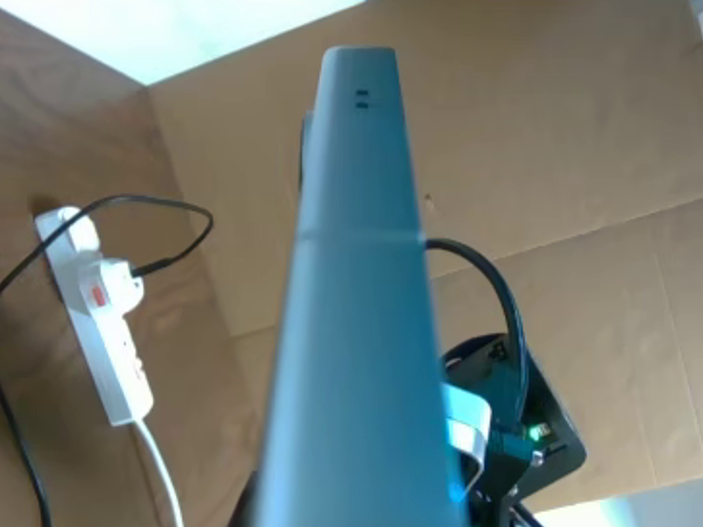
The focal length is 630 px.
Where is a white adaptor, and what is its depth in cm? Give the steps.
Pixel: (101, 291)
Endpoints: (75, 221), (148, 411)
Size in the image = √((148 − 75)² + (411 − 221)²) = 204 px
Real size ≈ 19.5 cm
Distance = focal length × real size / size in the image = 630 × 19.5 / 204 = 60.2 cm
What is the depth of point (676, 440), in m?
0.95
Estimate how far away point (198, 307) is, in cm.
92.7
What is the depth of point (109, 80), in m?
0.84
